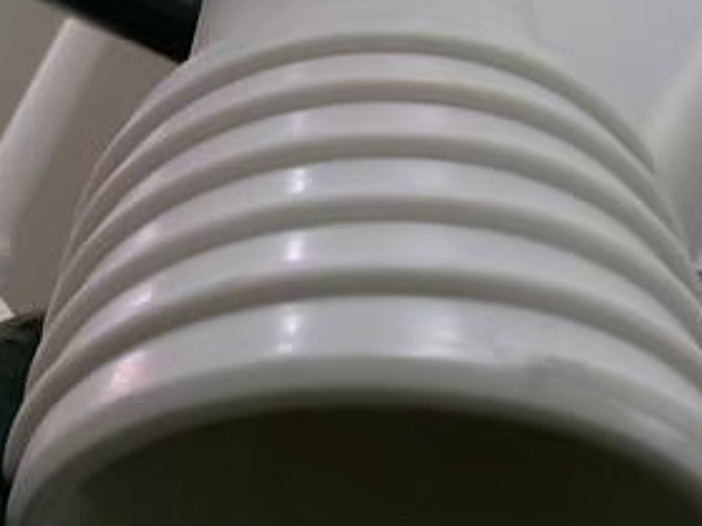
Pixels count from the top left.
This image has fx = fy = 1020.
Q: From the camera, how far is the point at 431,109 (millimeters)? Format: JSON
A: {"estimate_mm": 63}
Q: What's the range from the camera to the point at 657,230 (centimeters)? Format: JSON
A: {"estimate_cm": 6.7}
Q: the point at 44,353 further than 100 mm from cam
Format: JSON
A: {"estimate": false}
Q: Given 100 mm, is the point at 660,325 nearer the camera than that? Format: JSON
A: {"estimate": true}
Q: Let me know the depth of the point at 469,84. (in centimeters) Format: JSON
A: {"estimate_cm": 6.3}
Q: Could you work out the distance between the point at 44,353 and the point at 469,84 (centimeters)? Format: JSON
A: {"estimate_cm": 3.2}
